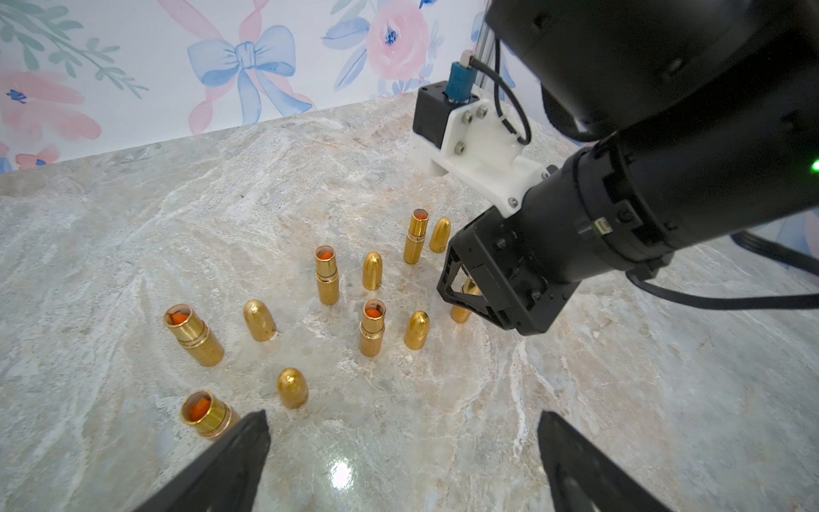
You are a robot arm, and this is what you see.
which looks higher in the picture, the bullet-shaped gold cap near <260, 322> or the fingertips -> the bullet-shaped gold cap near <260, 322>
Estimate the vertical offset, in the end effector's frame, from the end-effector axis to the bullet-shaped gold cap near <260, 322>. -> down: 5.7 cm
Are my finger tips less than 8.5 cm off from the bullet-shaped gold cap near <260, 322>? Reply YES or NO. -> NO
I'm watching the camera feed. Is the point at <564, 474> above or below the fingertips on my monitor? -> below
